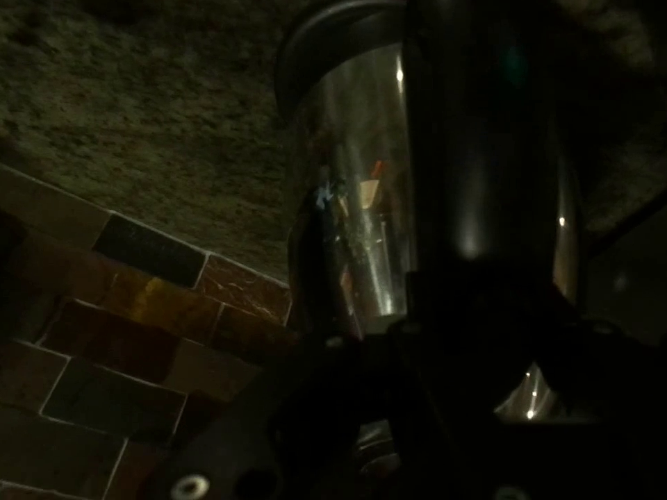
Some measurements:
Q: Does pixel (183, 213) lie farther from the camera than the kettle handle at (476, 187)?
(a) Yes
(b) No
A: a
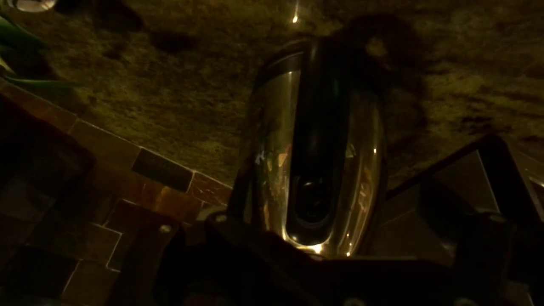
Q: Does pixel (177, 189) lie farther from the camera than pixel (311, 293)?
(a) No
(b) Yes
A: b
